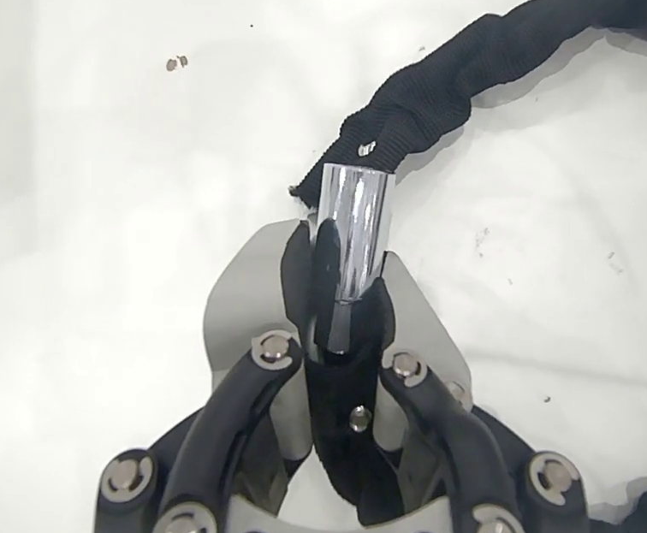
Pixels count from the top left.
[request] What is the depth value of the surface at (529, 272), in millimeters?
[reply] That's 127 millimetres.
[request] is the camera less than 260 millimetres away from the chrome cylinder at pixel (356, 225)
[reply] Yes.
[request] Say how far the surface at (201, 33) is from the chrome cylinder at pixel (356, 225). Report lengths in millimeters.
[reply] roughly 115 millimetres
